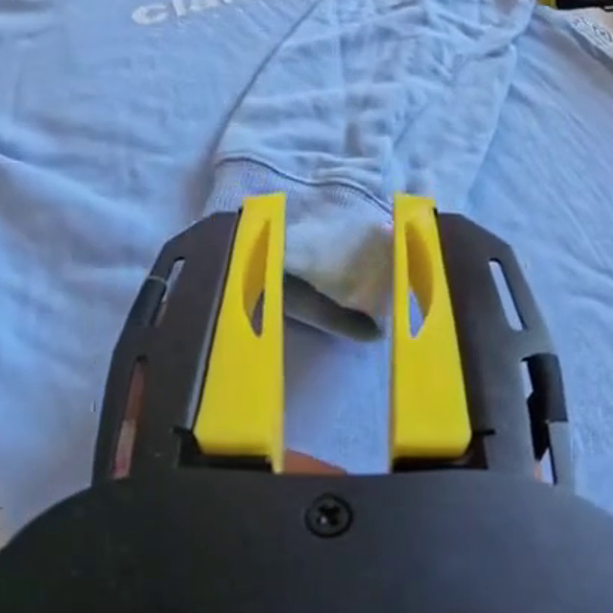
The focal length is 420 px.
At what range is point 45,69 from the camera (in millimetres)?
287

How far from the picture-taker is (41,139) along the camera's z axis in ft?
0.831

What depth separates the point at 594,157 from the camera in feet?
0.997

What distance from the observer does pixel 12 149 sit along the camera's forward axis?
0.246m

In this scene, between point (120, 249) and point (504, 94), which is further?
point (504, 94)

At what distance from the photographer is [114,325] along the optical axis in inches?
8.39

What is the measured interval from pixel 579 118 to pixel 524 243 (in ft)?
0.613

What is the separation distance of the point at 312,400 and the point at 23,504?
6.19 inches

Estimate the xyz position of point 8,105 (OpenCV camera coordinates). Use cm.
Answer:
(-24.9, -14.4, 26.5)

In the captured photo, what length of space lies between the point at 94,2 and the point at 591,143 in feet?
1.748

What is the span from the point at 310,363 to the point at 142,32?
13.03 inches

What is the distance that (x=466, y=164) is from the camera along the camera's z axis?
0.273 metres

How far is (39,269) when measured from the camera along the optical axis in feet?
0.723

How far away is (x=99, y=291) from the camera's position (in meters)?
0.221

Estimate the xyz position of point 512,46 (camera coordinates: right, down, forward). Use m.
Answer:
(0.220, -0.263, 0.347)

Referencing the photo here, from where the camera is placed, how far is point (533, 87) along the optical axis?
332 millimetres

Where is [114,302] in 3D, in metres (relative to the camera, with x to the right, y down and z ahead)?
(-0.105, 0.002, 0.220)

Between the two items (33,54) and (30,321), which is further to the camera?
(33,54)

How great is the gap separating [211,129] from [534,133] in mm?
272

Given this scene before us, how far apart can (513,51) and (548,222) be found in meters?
0.218
